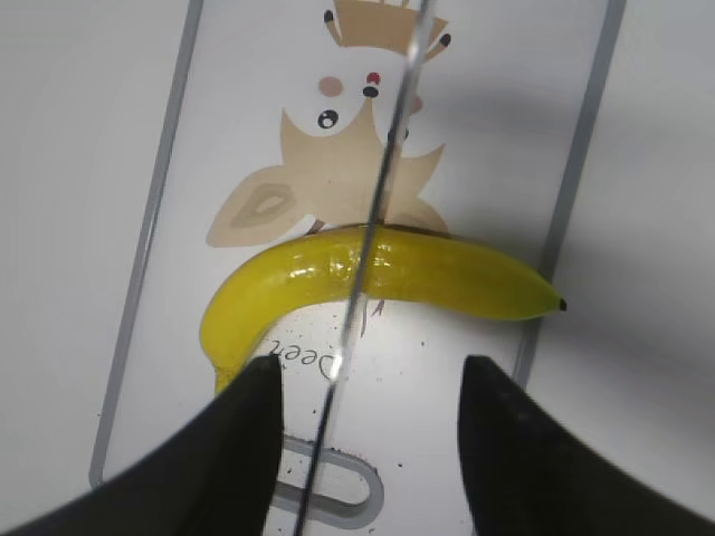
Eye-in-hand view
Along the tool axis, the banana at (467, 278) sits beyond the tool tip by 126 millimeters.
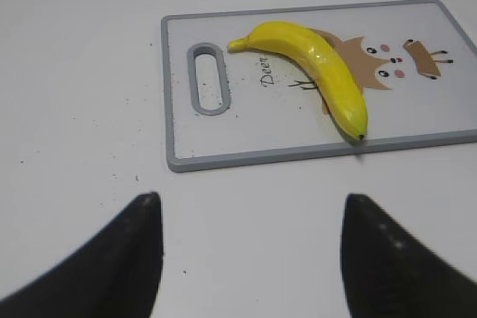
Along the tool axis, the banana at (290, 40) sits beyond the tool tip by 372 millimeters.
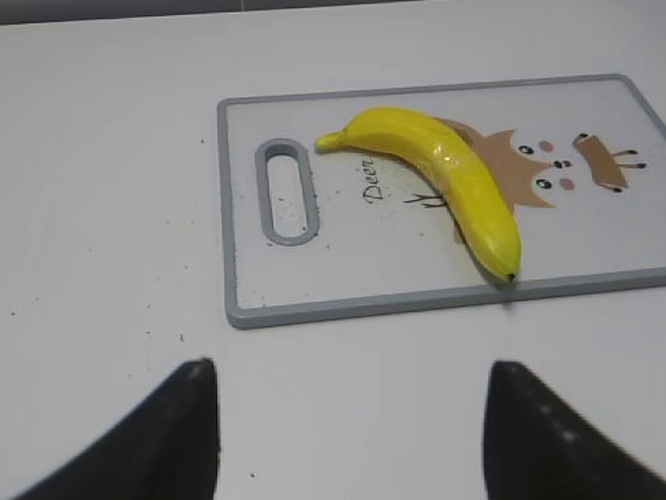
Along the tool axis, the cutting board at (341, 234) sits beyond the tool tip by 319 millimeters.
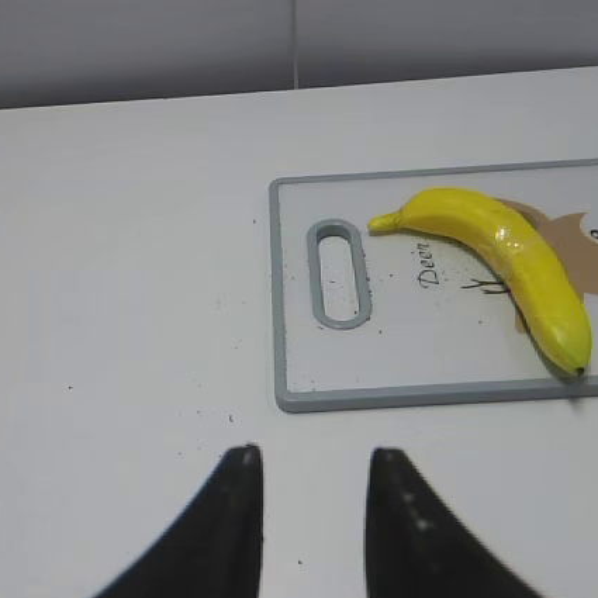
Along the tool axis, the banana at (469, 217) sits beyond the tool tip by 362 millimeters.
